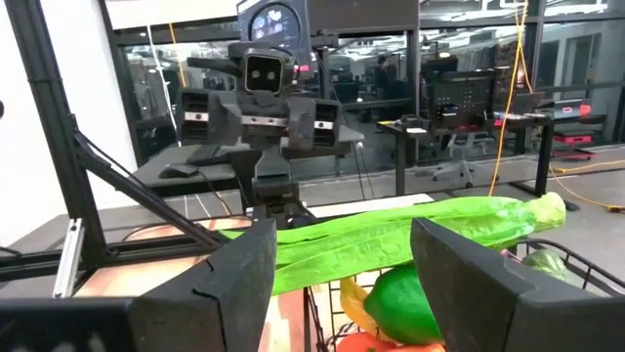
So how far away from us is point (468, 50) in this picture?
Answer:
about 3.515 m
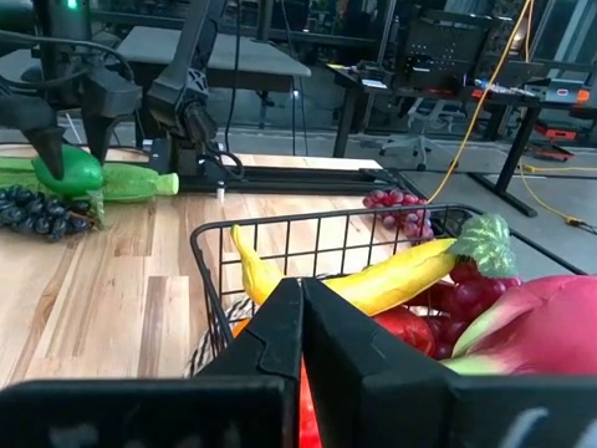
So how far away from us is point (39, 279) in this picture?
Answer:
about 0.396 m
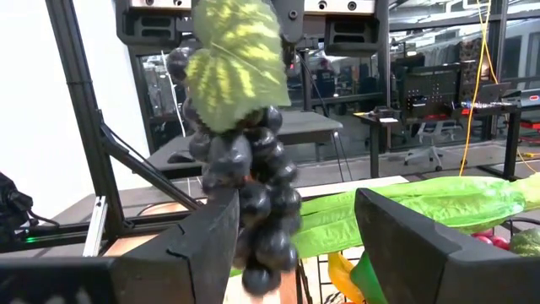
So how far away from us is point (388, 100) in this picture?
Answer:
about 3.475 m
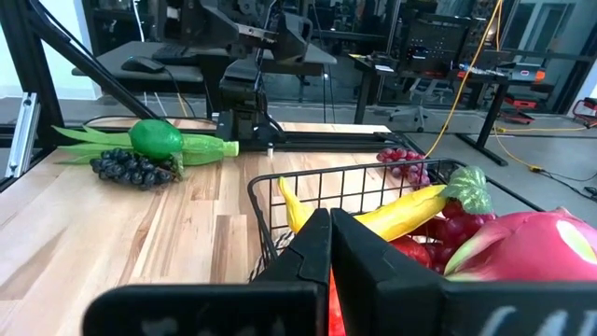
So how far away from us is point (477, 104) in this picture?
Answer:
about 3.577 m
